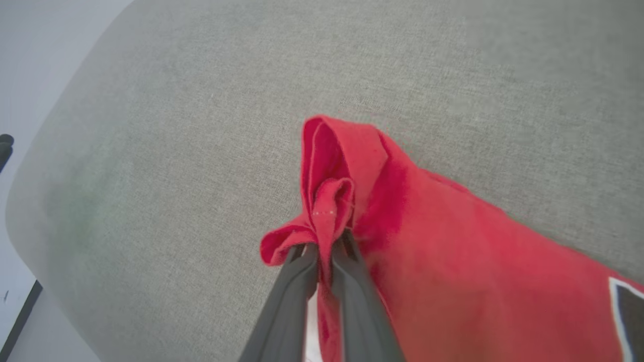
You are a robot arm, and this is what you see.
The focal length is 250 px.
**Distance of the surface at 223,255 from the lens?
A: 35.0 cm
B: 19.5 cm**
B

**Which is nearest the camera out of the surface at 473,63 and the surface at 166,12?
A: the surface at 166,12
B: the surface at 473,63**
B

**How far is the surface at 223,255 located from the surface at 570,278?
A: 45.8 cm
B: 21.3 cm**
B

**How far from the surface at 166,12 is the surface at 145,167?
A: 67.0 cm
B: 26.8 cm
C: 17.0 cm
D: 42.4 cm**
B

